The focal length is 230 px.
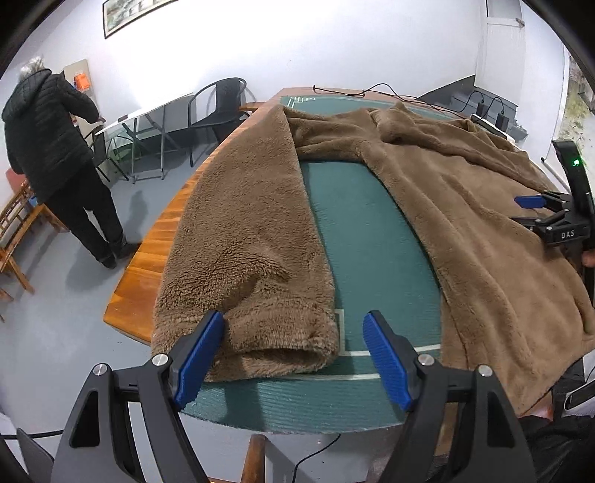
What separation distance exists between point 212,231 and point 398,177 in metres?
0.179

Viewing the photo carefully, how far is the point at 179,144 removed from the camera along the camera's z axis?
2134 millimetres

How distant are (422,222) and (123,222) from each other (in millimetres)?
1971

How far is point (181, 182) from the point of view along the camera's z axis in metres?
1.735

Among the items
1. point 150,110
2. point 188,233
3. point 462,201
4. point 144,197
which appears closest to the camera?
point 188,233

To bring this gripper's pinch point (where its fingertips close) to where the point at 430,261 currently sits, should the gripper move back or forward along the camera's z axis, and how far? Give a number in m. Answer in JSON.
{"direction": "forward", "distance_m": 0.028}

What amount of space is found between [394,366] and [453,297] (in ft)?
0.279

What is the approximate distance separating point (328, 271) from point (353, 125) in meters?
0.284

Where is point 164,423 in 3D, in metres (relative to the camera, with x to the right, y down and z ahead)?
(-0.035, 0.047, 0.041)

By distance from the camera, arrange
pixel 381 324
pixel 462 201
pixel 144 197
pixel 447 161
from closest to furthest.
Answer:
1. pixel 381 324
2. pixel 462 201
3. pixel 447 161
4. pixel 144 197

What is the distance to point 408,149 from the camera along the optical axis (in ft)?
0.856

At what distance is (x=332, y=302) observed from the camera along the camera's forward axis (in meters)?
0.120

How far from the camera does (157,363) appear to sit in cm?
6.5

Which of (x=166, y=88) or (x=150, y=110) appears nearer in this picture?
(x=150, y=110)

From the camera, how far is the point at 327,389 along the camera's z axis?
10.5 cm

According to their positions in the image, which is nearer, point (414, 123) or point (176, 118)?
point (414, 123)

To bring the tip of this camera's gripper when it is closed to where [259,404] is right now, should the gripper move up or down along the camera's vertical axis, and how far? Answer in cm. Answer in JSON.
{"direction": "down", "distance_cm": 4.5}

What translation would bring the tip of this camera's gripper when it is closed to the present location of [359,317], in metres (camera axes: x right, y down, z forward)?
(0.041, 0.005, 0.002)

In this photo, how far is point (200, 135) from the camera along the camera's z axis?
2.188 metres

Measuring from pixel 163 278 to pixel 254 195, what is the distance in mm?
86

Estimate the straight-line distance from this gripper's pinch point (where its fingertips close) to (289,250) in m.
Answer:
0.037

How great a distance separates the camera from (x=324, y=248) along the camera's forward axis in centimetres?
16.8

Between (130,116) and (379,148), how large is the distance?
2212 mm

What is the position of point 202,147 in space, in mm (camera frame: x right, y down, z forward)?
(-1010, -1158, 2192)

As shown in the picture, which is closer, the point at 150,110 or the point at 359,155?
the point at 359,155

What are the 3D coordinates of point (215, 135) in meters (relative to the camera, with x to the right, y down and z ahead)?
(-0.855, -1.292, 2.175)

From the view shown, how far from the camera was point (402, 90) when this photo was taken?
1.612m
